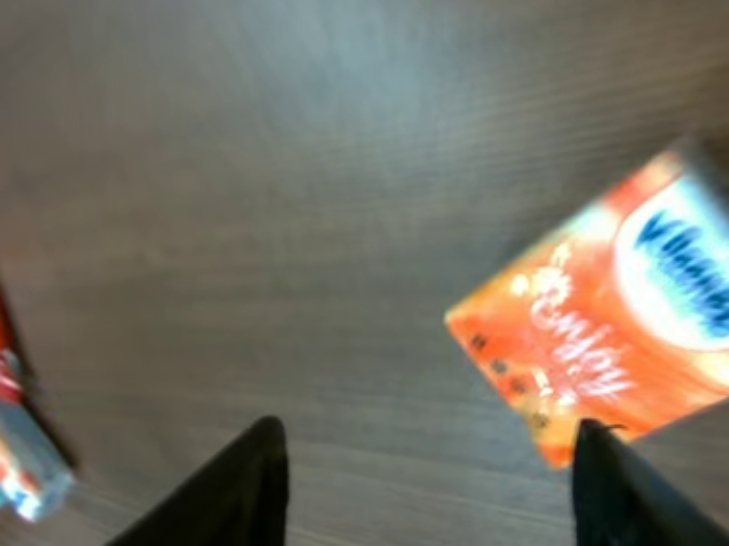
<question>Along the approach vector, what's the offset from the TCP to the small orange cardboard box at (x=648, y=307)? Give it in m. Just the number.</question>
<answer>0.044</answer>
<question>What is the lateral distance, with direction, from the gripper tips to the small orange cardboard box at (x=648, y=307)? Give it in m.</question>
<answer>0.047 right</answer>
